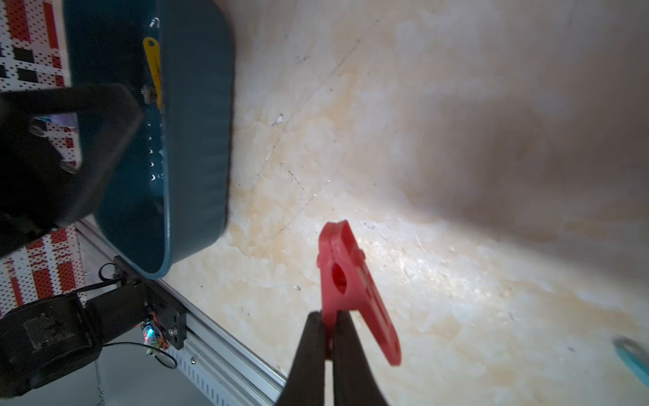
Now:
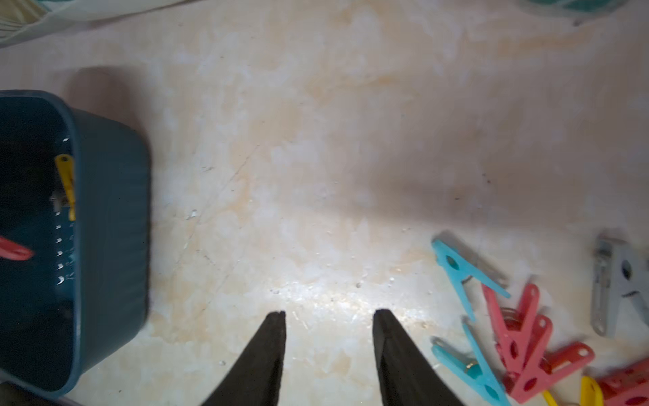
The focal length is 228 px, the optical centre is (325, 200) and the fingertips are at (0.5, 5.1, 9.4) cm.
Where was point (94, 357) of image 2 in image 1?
[182, 252]
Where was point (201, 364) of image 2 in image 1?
[275, 283]
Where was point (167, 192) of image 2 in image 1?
[251, 89]
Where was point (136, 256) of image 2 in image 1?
[218, 160]
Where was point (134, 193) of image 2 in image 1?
[218, 85]
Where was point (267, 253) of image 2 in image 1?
[366, 177]
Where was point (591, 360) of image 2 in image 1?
out of view
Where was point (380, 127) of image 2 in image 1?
out of view
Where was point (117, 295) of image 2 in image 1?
[201, 196]
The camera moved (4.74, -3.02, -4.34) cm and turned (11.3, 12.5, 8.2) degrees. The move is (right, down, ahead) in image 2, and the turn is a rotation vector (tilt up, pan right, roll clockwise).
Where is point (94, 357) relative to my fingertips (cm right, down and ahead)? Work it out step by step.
Same point in image 1: (182, 252)
Lens distortion: small
Corrected for the turn = (182, 252) rotated by (-11.3, -12.5, -8.2) degrees = (98, 349)
Disparity in y = 349 − 357 = -8 px, too small to triangulate
Depth ≈ 19.8 cm
Right of the camera ≈ -20.2 cm
Down from the camera ≈ 12.8 cm
Offset = (right, down, depth) − fingertips = (-20.2, 12.8, 19.8) − (0.5, 5.1, 9.4) = (-20.7, 7.7, 10.4) cm
Is that point where the fingertips would close? no
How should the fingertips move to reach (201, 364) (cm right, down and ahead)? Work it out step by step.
Same point in image 1: (275, 283)
Lens distortion: small
Corrected for the turn = (275, 283) rotated by (-11.3, -12.5, -8.2) degrees = (229, 359)
Disparity in x = 229 − 201 = 28 px
Pixels from centre = 229 − 325 = -96 px
Depth = (focal length × move right − pixels from centre × move ahead) / disparity = (228 × 4.74 − (-96) × (-4.34)) / 28 = (1080.72 − 416.64) / 28 = 664.08 / 28 = 23.7 cm
Right of the camera ≈ -13.0 cm
Down from the camera ≈ 16.0 cm
Offset = (right, down, depth) − fingertips = (-13.0, 16.0, 23.7) − (0.5, 5.1, 9.4) = (-13.5, 10.9, 14.3) cm
Is that point where the fingertips would close? no
